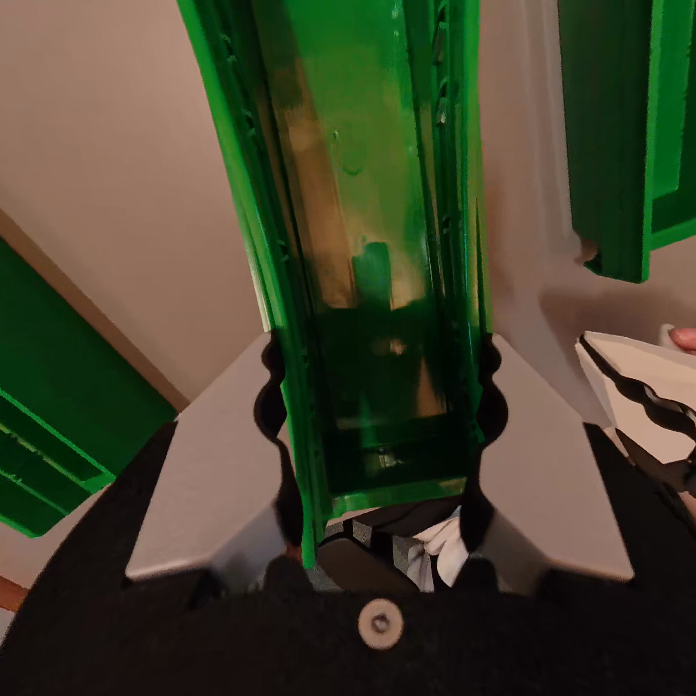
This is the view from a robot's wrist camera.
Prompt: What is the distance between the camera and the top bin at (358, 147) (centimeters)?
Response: 18.4

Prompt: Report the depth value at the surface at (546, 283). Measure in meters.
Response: 0.303

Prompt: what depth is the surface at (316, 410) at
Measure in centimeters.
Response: 16.8

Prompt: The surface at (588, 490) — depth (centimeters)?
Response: 6.7

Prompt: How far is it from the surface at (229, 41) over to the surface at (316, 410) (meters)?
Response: 0.140

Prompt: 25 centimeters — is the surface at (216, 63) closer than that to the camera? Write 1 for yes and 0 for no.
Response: 1

